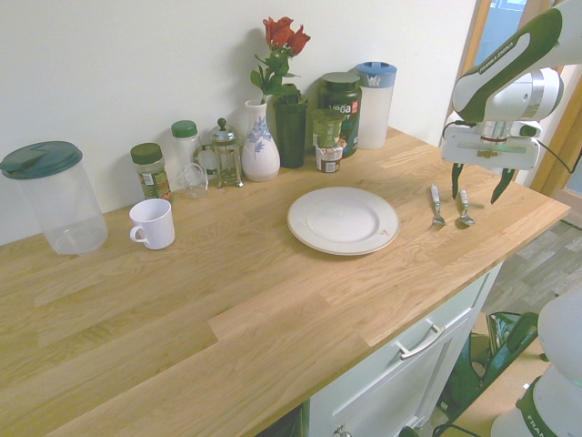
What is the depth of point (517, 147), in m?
0.782
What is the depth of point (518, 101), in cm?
63.3
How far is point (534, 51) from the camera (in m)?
0.496
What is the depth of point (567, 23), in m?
0.459
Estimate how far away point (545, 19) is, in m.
0.478
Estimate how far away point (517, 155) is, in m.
0.788
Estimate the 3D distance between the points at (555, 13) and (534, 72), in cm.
17.6
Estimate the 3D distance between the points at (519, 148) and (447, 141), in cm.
14.8
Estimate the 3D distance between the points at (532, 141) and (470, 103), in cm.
22.5
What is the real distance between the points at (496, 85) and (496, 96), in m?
0.058
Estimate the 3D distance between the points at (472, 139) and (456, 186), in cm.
12.1
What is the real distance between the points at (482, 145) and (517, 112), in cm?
16.0
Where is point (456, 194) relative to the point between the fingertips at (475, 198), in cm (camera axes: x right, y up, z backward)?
-4.6, 0.9, 0.1
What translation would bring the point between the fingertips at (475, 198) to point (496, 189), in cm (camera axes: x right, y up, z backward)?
3.4, 1.7, 3.5
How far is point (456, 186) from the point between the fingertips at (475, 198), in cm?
5.9
